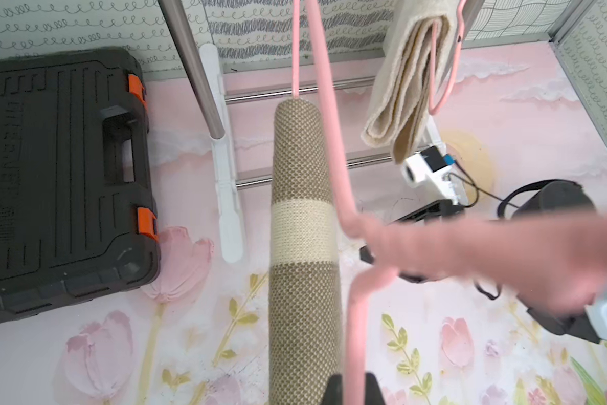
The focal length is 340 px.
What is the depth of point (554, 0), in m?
0.773
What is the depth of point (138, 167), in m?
0.521
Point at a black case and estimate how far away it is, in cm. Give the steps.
Pixel: (21, 186)
Edges: (2, 59), (27, 316)
Size in the image = sqrt((27 - 2)**2 + (316 - 59)**2) = 258 px
Real size ~ 37.0 cm
Depth = focal length * real size / size in the image = 340 * 37.0 / 258 = 48.8 cm
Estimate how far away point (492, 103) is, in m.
0.729
